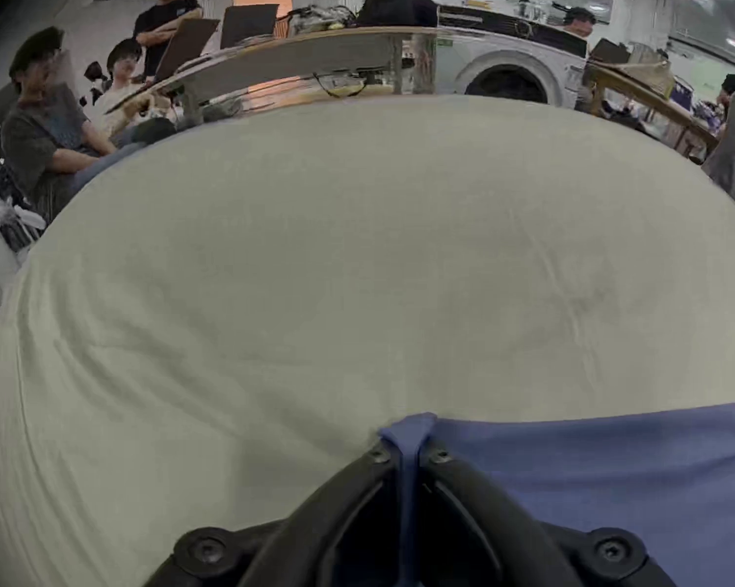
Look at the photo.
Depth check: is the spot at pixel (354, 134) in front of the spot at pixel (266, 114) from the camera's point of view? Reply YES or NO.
YES
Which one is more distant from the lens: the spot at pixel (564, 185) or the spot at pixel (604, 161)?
the spot at pixel (604, 161)
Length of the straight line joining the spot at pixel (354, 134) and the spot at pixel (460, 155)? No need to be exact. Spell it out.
fourteen centimetres
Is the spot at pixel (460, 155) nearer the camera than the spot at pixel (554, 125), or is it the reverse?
the spot at pixel (460, 155)
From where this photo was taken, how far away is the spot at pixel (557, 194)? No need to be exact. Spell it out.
twenty-one centimetres
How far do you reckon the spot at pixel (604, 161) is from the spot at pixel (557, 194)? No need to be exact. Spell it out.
twenty-one centimetres
